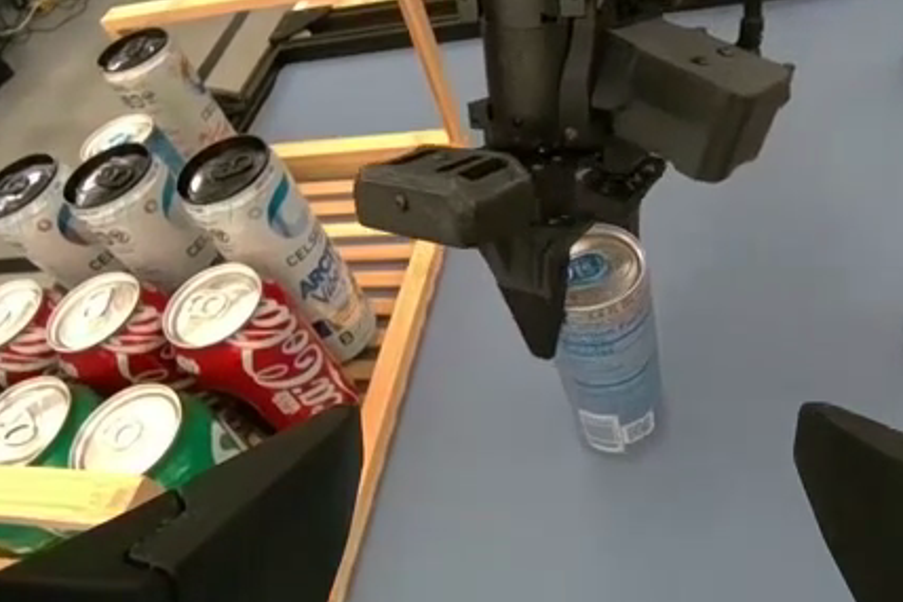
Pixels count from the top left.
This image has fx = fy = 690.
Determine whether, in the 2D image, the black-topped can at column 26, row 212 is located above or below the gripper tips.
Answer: above
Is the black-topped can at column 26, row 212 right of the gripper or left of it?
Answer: left
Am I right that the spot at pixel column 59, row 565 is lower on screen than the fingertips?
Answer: yes
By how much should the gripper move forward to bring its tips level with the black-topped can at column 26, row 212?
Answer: about 0.270 m
